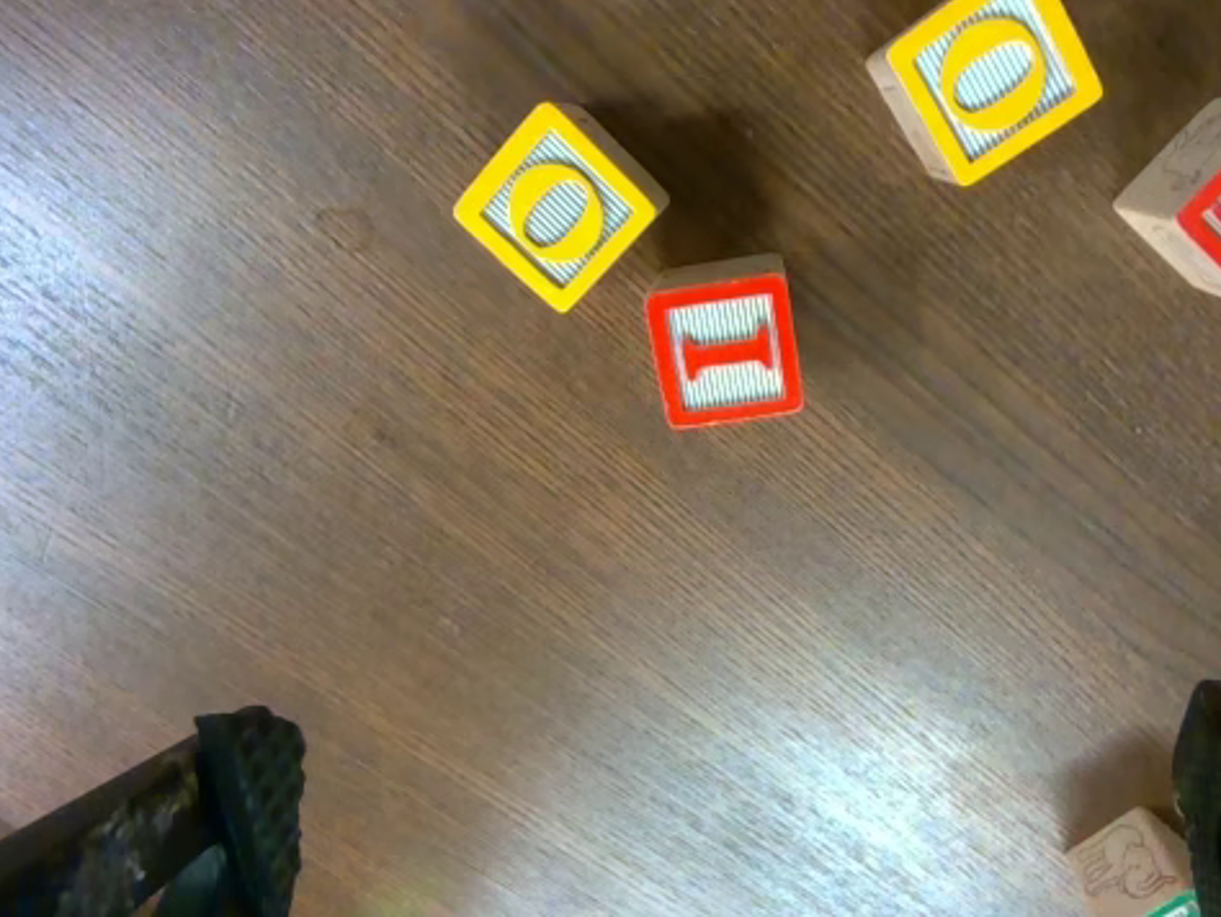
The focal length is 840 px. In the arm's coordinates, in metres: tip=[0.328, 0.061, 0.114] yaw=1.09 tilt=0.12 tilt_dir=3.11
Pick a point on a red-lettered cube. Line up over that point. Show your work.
Red-lettered cube: pixel (719, 302)
Going straight down, the gripper lands at: (735, 422)
Offset right in the picture ~ -0.003 m
Offset up in the picture ~ 0.036 m
Picture right, in the arm's axes = (cos(yaw), sin(yaw)) = (cos(1.09), sin(1.09)) = (0.462, 0.887)
Picture up, in the arm's axes = (-sin(yaw), cos(yaw)) = (-0.887, 0.462)
Move = offset right * picture right + offset up * picture up = -0.003 * (0.462, 0.887) + 0.036 * (-0.887, 0.462) = (-0.033, 0.014) m
Target = tip + move = (0.328, 0.061) + (-0.033, 0.014) = (0.295, 0.075) m
Distance to move = sqrt((-0.033)**2 + 0.014**2) = 0.036 m
Lined up already (within 0.02 m)? 0.036 >= 0.02, so no
